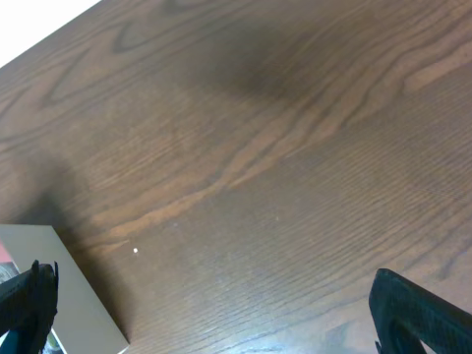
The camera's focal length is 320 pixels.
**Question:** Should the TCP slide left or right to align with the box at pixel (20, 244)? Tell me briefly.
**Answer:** To center on the box at pixel (20, 244), the arm must translate left.

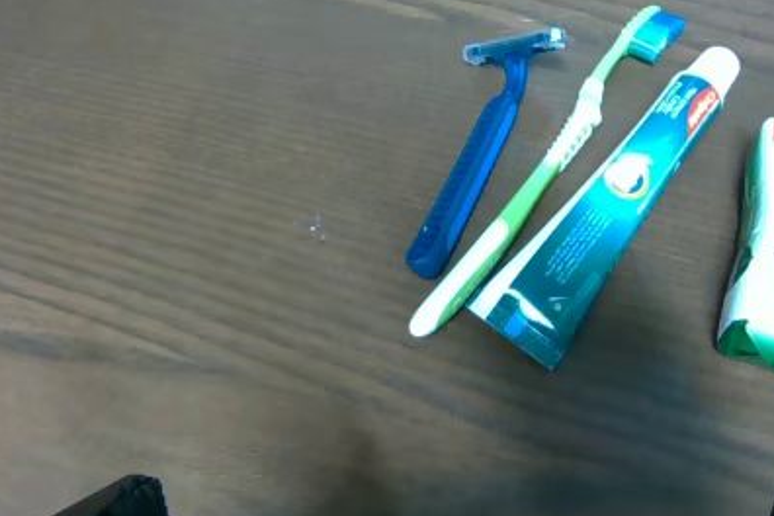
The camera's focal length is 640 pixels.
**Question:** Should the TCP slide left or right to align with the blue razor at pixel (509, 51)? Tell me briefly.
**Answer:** To center on the blue razor at pixel (509, 51), the arm must translate right.

